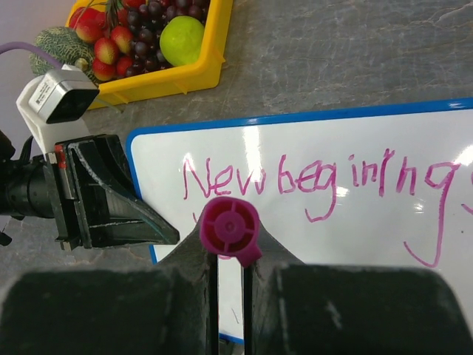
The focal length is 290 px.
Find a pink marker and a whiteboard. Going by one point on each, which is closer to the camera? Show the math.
Pink marker: at (230, 220), depth ≈ 7.9 cm
Whiteboard: at (365, 185), depth ≈ 18.2 cm
Depths: 7.9 < 18.2
Closer to the camera: pink marker
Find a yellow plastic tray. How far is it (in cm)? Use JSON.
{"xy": [199, 75], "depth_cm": 39.7}
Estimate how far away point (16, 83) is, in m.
0.564
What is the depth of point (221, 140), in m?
0.218
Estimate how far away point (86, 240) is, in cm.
26.4
